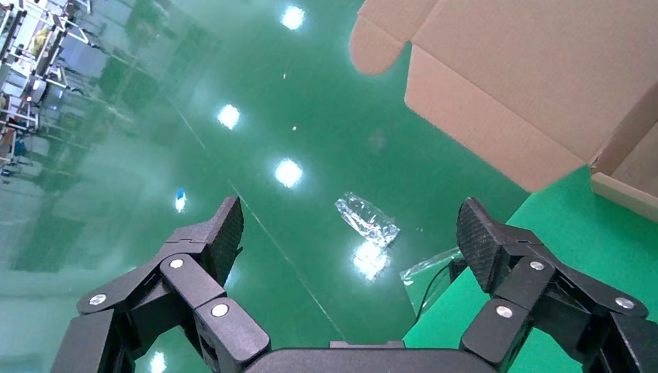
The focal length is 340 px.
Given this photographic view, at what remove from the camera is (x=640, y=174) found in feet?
0.91
